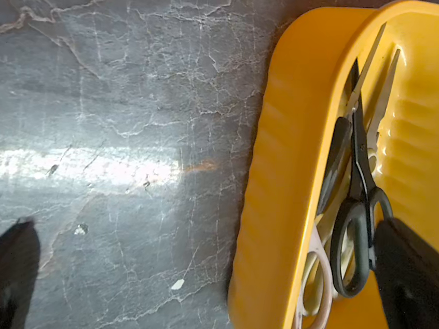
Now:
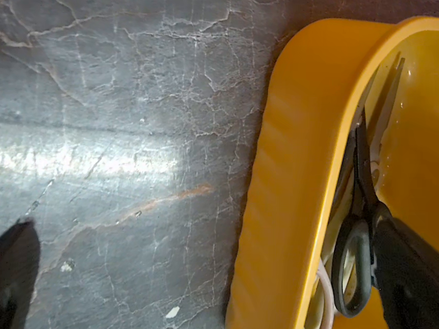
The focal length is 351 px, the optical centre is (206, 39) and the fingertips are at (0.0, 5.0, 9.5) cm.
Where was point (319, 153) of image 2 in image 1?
[311, 131]
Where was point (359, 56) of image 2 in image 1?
[346, 37]
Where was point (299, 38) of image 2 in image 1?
[296, 24]
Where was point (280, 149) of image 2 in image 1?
[280, 129]
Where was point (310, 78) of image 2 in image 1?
[305, 58]
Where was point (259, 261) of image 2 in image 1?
[260, 237]
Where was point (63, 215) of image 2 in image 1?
[78, 180]
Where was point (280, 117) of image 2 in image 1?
[280, 98]
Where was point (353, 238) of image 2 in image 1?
[350, 221]
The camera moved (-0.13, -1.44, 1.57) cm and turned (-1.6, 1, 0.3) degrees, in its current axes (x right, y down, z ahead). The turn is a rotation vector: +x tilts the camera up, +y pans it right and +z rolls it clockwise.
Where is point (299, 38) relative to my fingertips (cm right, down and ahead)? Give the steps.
Match in image 1: (296, 24)
Lens distortion: small
With the camera's turn undone = (296, 24) rotated by (1.6, -1, -0.3) degrees = (290, 14)
Parallax in y = 14 - 38 = -24 px
Pixels from centre = 14 - 39 = -25 px
Depth = (focal length * move down - pixels from centre * move ahead) / parallax = (351 * (-1.44) - (-25) * 1.57) / (-24) = (-505.44 - (-39.25)) / (-24) = -466.19 / (-24) = 19.4 cm
Right of the camera = (x - centre x) * depth / focal length = (299 - 206) * 19.4 / 351 = 5.1 cm
Down from the camera = (y - centre y) * depth / focal length = (38 - 39) * 19.4 / 351 = -0.1 cm
Offset = (right, down, depth) - fingertips = (5.1, -0.1, 19.4) - (0.0, 5.0, 9.5) = (5.1, -5.1, 9.9) cm
Would the fingertips close on that exact spot? no
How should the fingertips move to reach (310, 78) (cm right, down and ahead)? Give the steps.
Match in image 1: (305, 58)
Lens distortion: small
With the camera's turn undone = (305, 58) rotated by (1.6, -1, -0.3) degrees = (298, 48)
Parallax in y = 48 - 78 = -30 px
Pixels from centre = 48 - 39 = 9 px
Depth = (focal length * move down - pixels from centre * move ahead) / parallax = (351 * (-1.44) - 9 * 1.57) / (-30) = (-505.44 - 14.13) / (-30) = -519.57 / (-30) = 17.3 cm
Right of the camera = (x - centre x) * depth / focal length = (310 - 206) * 17.3 / 351 = 5.1 cm
Down from the camera = (y - centre y) * depth / focal length = (78 - 39) * 17.3 / 351 = 1.9 cm
Offset = (right, down, depth) - fingertips = (5.1, 1.9, 17.3) - (0.0, 5.0, 9.5) = (5.1, -3.1, 7.8) cm
Would the fingertips close on that exact spot? no
